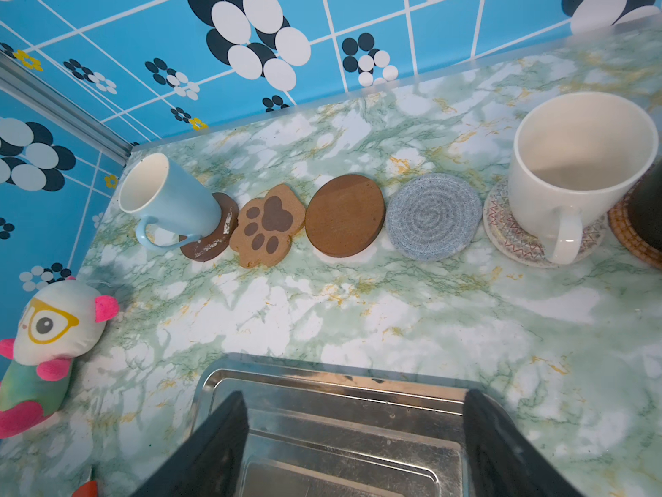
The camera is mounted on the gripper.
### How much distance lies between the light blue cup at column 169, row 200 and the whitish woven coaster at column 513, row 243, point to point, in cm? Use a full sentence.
The real-world distance between the light blue cup at column 169, row 200 and the whitish woven coaster at column 513, row 243 is approximately 40.6 cm.

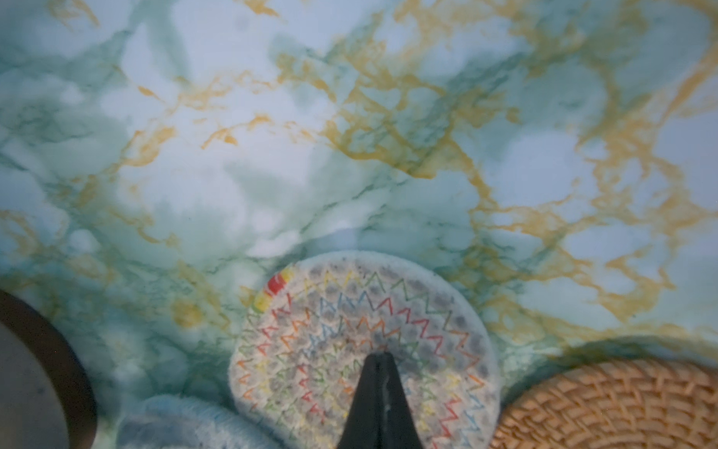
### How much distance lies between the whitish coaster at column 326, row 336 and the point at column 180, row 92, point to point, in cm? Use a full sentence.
The real-world distance between the whitish coaster at column 326, row 336 and the point at column 180, row 92 is approximately 9.8 cm.

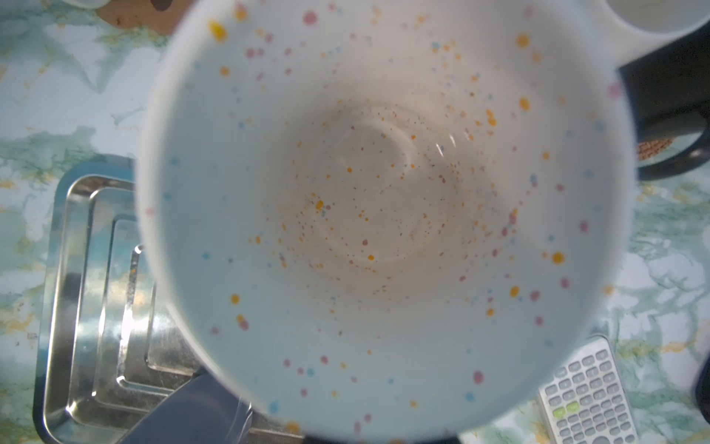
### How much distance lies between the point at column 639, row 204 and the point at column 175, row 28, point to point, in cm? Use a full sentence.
The real-world distance between the point at column 639, row 204 and the point at column 175, row 28 is approximately 46.9 cm.

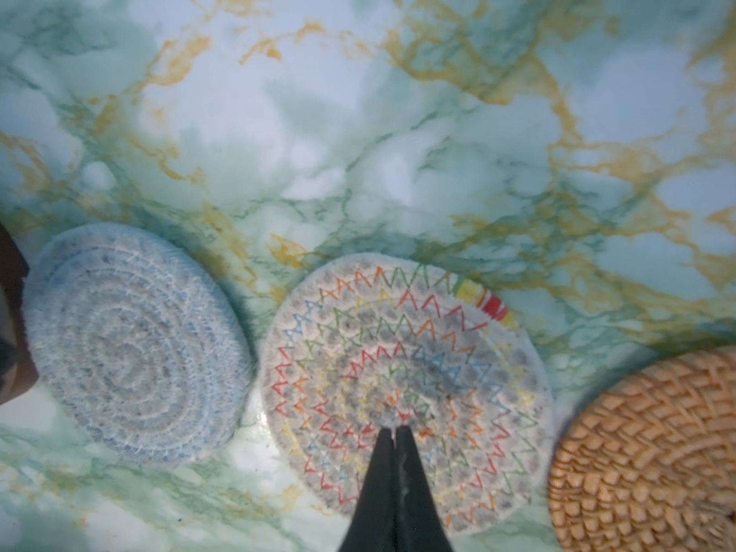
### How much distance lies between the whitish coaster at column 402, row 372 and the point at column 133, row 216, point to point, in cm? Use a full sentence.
The real-world distance between the whitish coaster at column 402, row 372 and the point at column 133, row 216 is approximately 11.6 cm.

